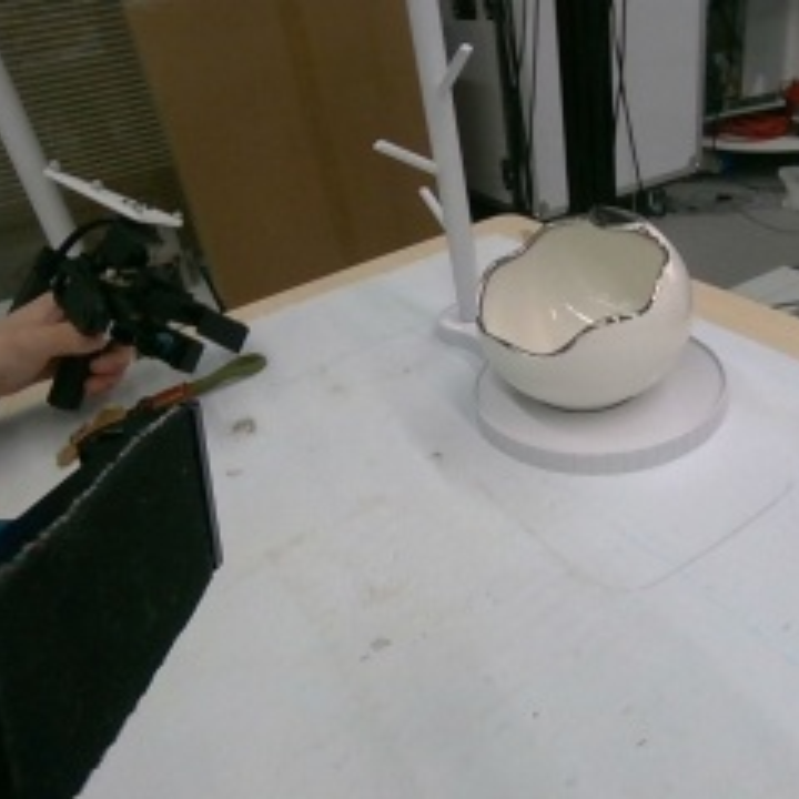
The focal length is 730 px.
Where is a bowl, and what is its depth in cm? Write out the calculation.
Location: (584, 294)
Opposite edges: (481, 312), (690, 312)
Span in the image = 690 − 481 = 209 px
Real span ≈ 13.0 cm
Distance from the camera = focal length × real span ÷ span in the image = 730 × 13.0 ÷ 209 = 45.4 cm
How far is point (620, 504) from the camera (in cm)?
40.4
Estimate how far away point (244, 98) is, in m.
1.785
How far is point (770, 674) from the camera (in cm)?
30.4
